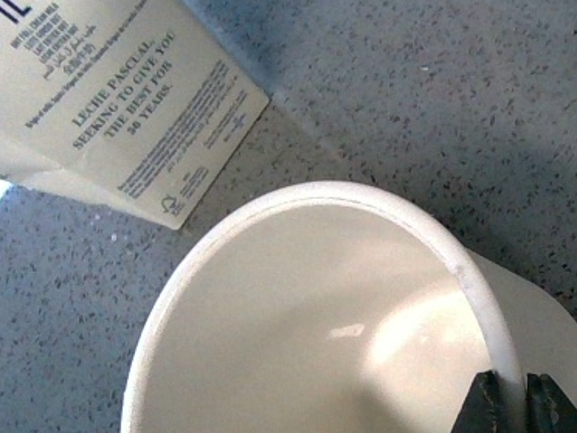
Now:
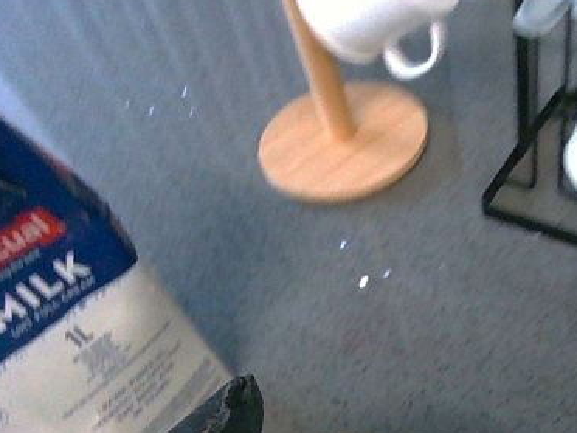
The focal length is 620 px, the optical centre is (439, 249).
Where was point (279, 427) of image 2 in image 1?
[325, 154]
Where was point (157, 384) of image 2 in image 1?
[152, 89]
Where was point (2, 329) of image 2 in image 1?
out of view
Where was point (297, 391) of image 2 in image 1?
[347, 108]
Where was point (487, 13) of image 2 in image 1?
out of view
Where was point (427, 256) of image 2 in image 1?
out of view
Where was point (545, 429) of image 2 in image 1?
out of view
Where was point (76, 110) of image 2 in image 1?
out of view
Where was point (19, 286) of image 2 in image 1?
out of view
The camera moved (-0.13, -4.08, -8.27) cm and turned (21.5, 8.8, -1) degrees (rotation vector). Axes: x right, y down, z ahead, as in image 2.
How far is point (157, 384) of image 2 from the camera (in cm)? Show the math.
In image 1: (152, 89)
Lens distortion: small
Without the rotation = (152, 89) rotated by (-21.5, -8.8, 1) degrees = (37, 316)
Disparity in x = 37 - 157 = -120 px
Pixels from centre = 37 - 439 = -402 px
Depth = (focal length * move right - pixels from centre * move ahead) / disparity = (620 * (-0.13) - (-402) * (-8.27)) / (-120) = (-80.6 - 3324.54) / (-120) = -3405.14 / (-120) = 28.4 cm
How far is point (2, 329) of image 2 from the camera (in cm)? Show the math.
In image 1: out of view, so can't triangulate
Depth ~ 22.0 cm
